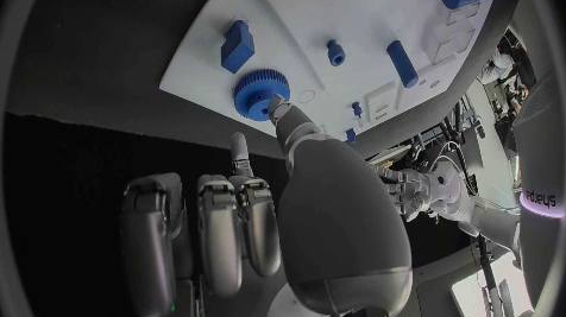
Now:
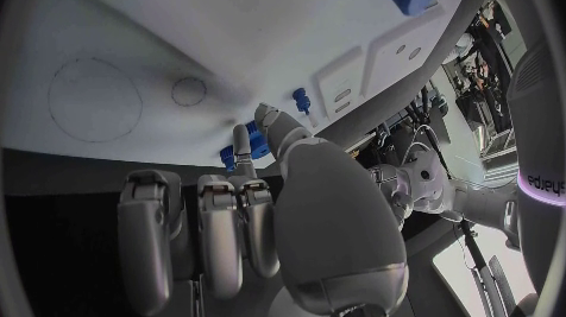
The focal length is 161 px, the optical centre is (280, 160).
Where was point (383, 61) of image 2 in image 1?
[410, 89]
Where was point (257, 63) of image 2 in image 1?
[343, 89]
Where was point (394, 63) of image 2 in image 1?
[418, 90]
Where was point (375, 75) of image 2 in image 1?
[405, 96]
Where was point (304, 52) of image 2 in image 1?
[363, 84]
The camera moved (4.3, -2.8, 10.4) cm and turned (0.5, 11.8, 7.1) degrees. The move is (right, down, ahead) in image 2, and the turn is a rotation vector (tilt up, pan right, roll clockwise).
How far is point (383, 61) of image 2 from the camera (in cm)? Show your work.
In image 1: (410, 89)
Lens distortion: too large to triangulate
Depth ≈ 14.9 cm
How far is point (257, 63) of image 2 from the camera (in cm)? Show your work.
In image 1: (343, 89)
Lens distortion: too large to triangulate
Depth ≈ 8.7 cm
